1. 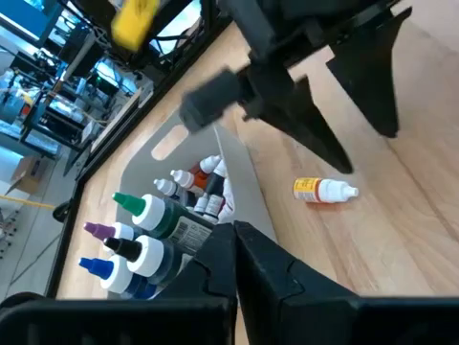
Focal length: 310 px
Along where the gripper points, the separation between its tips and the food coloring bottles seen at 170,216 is 0.125 m.
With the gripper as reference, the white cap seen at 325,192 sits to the right.
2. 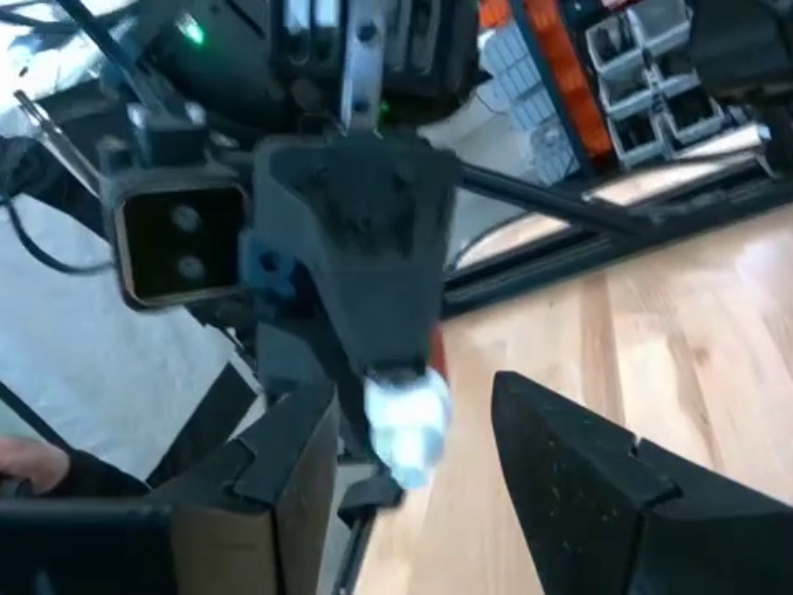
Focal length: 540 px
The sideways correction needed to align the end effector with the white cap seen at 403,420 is 0.003 m to the left.
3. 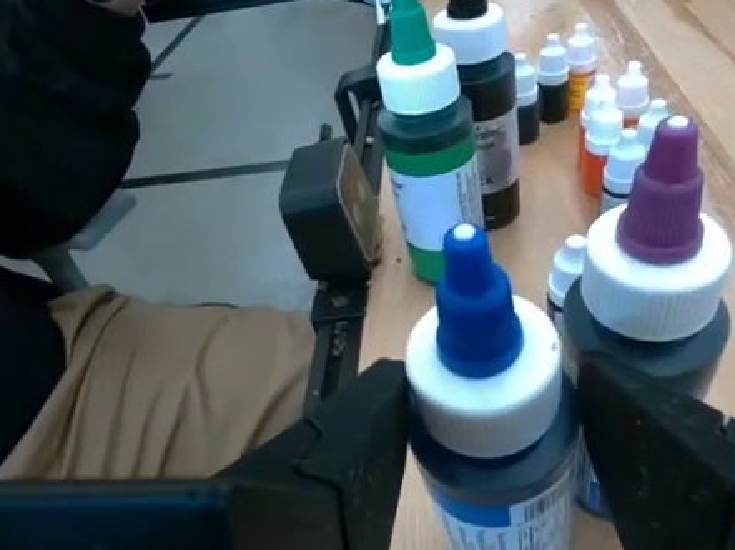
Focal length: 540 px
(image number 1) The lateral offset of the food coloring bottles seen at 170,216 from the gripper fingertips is 0.035 m to the left.
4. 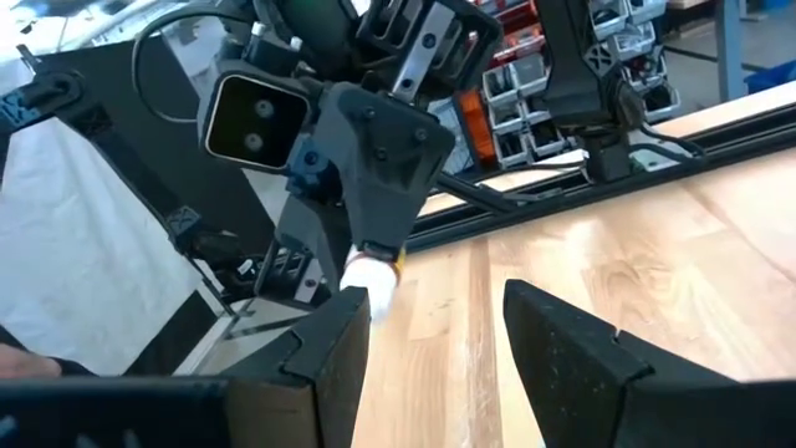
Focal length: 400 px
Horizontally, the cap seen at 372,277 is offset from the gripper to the left.
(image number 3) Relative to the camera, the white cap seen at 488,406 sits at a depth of 0.088 m.
